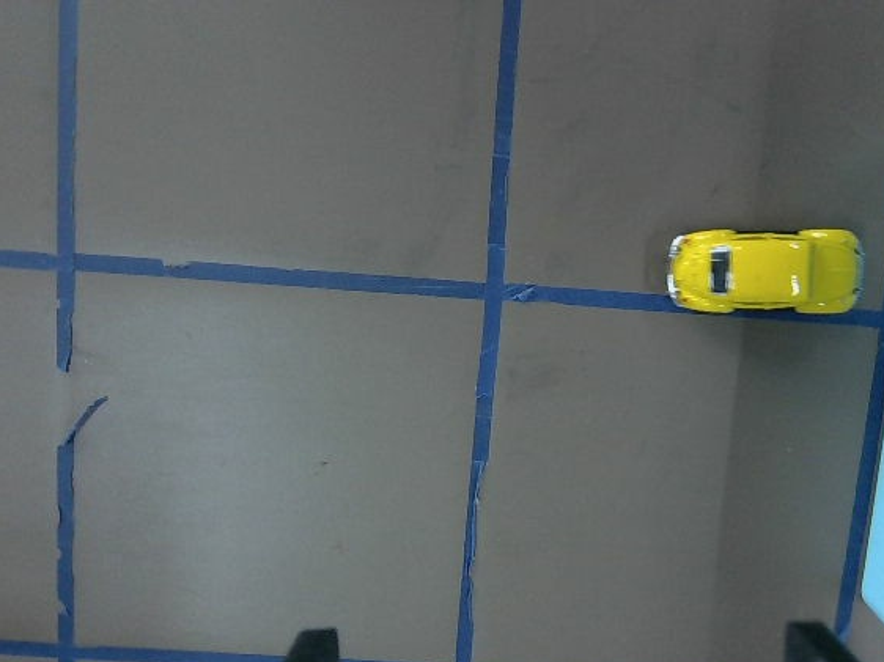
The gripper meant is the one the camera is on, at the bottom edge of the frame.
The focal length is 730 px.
To be level with the yellow car, the gripper must still advance 24.9 centimetres.
The yellow car is positioned to the gripper's right.
The up/down move of the end effector in its own frame that lines it up with the yellow car is 8.9 centimetres up.
